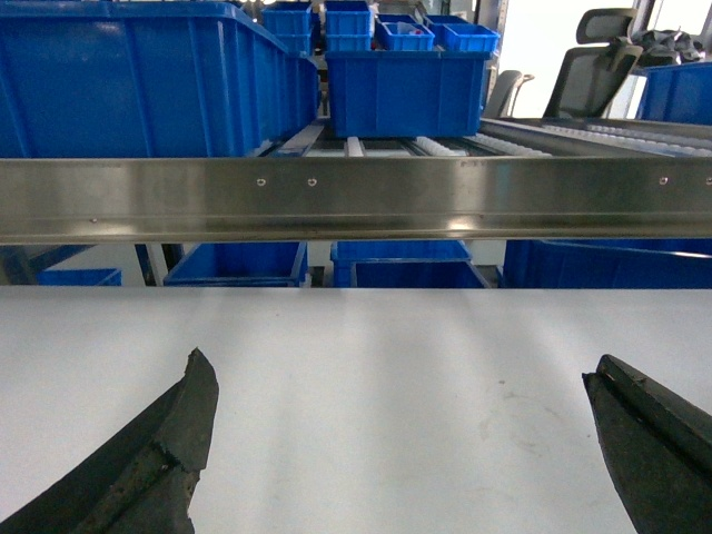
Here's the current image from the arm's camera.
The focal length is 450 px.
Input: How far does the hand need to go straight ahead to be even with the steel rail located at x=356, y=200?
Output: 42.4 cm.
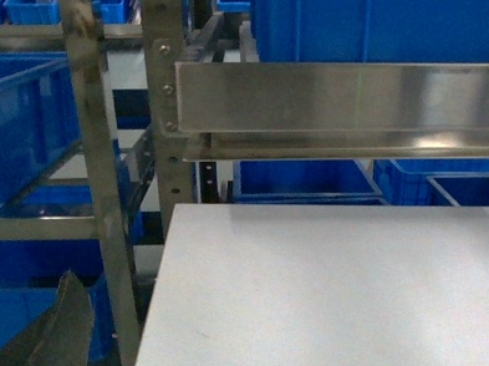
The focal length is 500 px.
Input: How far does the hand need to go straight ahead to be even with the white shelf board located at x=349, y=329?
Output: 24.0 cm.
